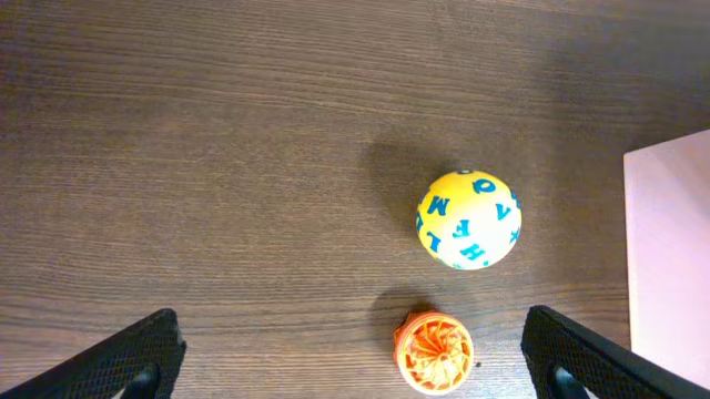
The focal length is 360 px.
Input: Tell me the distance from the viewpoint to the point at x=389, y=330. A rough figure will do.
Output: 26 cm
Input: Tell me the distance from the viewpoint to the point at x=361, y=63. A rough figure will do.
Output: 28 cm
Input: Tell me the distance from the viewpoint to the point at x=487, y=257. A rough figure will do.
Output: 22 cm
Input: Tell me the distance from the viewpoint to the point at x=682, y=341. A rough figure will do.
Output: 24 cm
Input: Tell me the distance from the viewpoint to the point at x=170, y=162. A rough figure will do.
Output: 25 cm
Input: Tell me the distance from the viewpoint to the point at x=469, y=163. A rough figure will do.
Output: 28 cm
